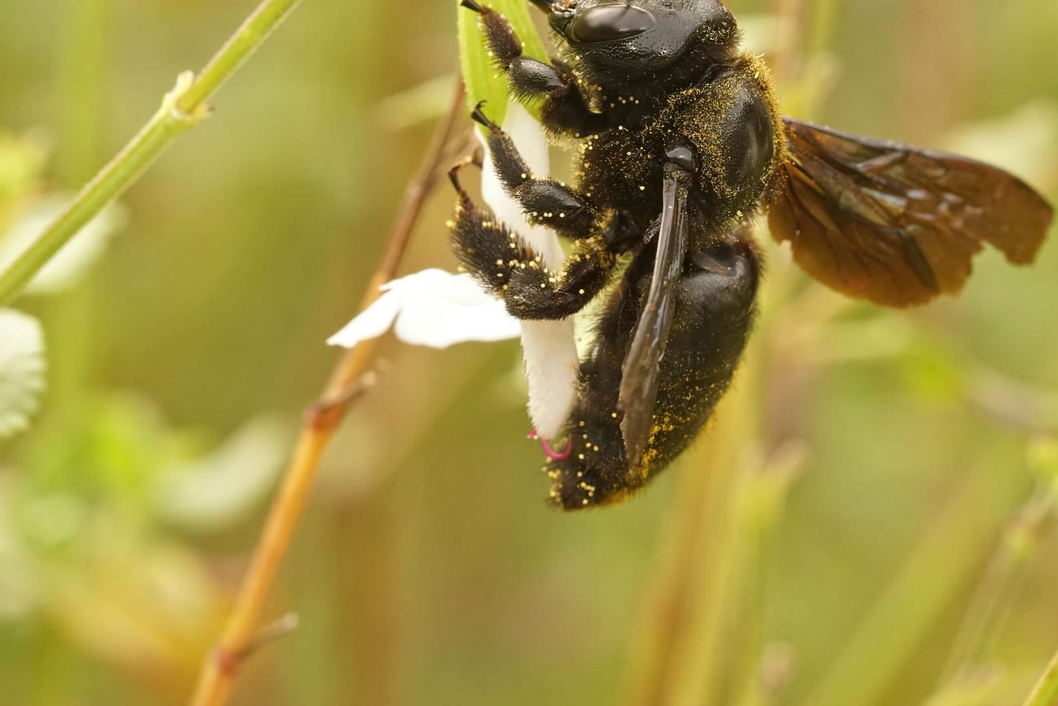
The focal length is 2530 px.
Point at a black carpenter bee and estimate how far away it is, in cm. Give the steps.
Location: (699, 208)
Opposite edges: (456, 181), (1030, 260)
Size in pixels = √((1030 - 456)² + (260 - 181)²) = 579 px
True size ≈ 2.6 cm
Depth = focal length × true size / size in pixels = 2530 × 2.6 / 579 = 11.4 cm
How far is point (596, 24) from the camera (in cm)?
10.7
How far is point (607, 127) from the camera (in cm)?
11.2
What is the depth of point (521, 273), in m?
0.109
